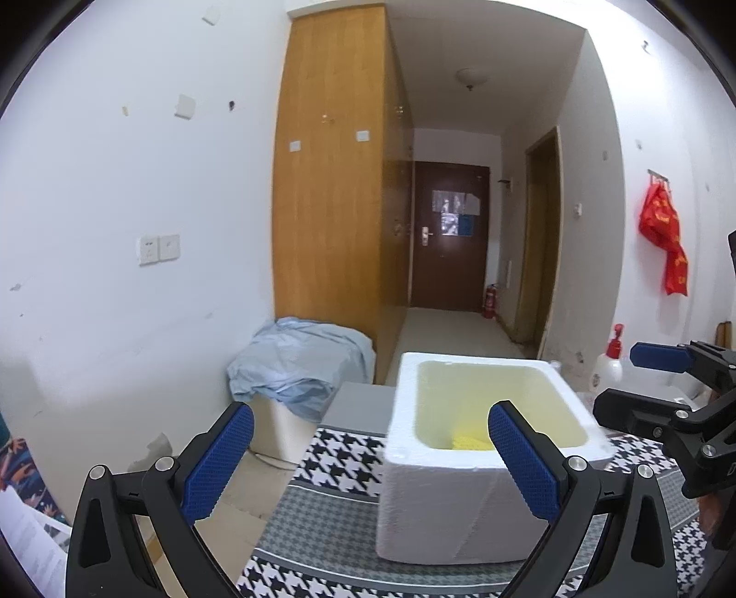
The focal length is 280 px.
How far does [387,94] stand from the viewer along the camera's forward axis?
3.842 ft

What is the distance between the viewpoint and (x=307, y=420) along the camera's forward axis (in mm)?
1078

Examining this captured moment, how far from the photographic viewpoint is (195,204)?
836 millimetres

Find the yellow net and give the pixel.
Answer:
(469, 443)

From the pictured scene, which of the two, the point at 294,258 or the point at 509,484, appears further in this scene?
the point at 294,258

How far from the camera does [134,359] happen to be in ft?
2.109

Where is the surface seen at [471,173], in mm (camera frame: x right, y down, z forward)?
(1368, -1968, 3284)

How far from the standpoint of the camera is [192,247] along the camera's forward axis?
0.868 metres

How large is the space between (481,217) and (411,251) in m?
1.087

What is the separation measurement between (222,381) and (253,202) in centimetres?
84.4

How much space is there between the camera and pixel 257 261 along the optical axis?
1.316 metres

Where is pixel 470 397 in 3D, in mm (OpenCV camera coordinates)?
(114, 88, 299)

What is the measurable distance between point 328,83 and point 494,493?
168.9 centimetres

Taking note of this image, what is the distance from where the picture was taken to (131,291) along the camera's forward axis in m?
0.622

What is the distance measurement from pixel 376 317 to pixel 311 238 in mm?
525

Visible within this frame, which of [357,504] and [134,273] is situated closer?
[357,504]

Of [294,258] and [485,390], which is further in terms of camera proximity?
[294,258]

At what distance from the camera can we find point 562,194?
1609mm

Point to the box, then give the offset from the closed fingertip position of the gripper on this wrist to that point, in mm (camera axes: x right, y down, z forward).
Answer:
[437,497], offset (45, 82, 26)
